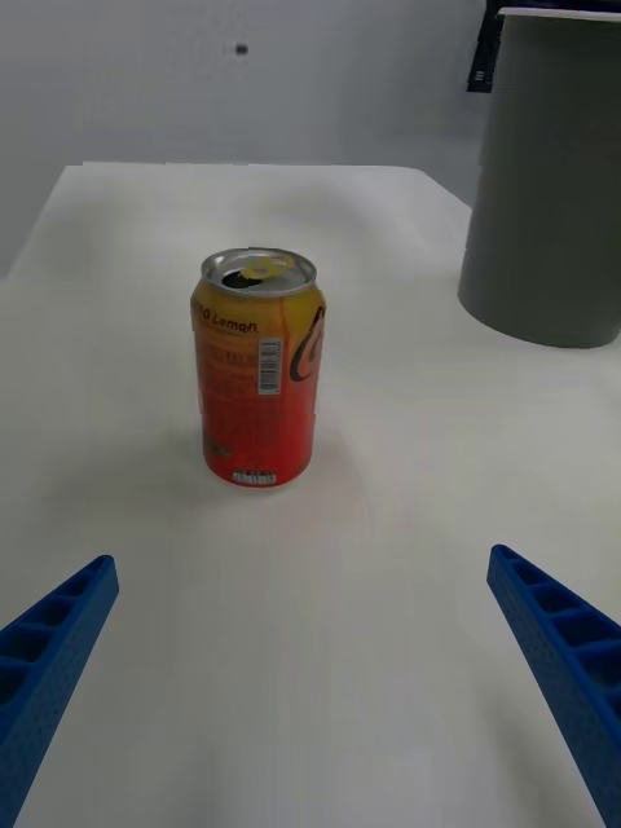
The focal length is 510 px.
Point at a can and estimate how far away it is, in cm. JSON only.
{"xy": [259, 374], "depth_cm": 24.1}
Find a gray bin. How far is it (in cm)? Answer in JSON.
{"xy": [549, 181], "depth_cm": 38.1}
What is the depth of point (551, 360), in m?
0.438
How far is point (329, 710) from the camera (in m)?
0.203
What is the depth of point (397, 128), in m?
1.439
